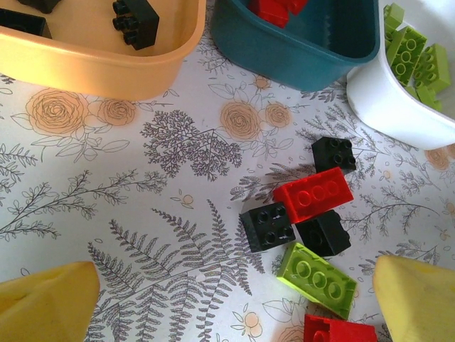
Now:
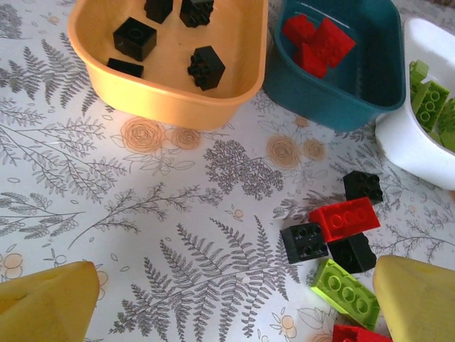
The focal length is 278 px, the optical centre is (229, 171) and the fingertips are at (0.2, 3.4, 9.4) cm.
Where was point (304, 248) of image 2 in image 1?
[266, 235]
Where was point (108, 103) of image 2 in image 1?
[4, 73]
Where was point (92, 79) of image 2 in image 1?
out of view
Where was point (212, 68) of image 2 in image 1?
[142, 18]
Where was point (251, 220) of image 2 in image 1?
[204, 205]
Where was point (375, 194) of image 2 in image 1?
[348, 163]
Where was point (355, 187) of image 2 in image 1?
[324, 155]
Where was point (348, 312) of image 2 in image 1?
[319, 301]
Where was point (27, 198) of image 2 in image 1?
out of view
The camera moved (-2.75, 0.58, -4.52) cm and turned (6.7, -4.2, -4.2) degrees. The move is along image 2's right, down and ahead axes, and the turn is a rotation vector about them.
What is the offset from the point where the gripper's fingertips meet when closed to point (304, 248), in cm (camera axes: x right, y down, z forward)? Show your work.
Same point in image 1: (266, 235)
Lens distortion: small
With the camera's turn undone = (266, 235) rotated by (-6.7, 4.2, 4.2) degrees = (282, 275)
Parallax in y = 275 - 248 = 27 px
Pixels from centre = 275 - 171 = 104 px
Depth = (focal length · move down - pixels from centre · move ahead) / parallax = (278 · 0.58 - 104 · (-4.52)) / 27 = (161.24 - (-470.08)) / 27 = 631.32 / 27 = 23.4 cm
Right of the camera = (x - centre x) · depth / focal length = (304 - 229) · 23.4 / 278 = 6.3 cm
Down from the camera = (y - centre y) · depth / focal length = (248 - 171) · 23.4 / 278 = 6.5 cm
From the fingertips = (right, down, depth) - fingertips = (6.3, 6.5, 23.4) - (0.2, 3.4, 9.4) = (6.1, 3.1, 14.0) cm
Between the fingers? no
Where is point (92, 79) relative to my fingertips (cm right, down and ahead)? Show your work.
Same point in image 1: out of view, so can't triangulate
Estimated depth ≈ 22.9 cm
Right of the camera ≈ -11.4 cm
Down from the camera ≈ -7.7 cm
From the fingertips = (right, down, depth) - fingertips = (-11.4, -7.7, 22.9) - (0.2, 3.4, 9.4) = (-11.6, -11.1, 13.5) cm
Between the fingers? no
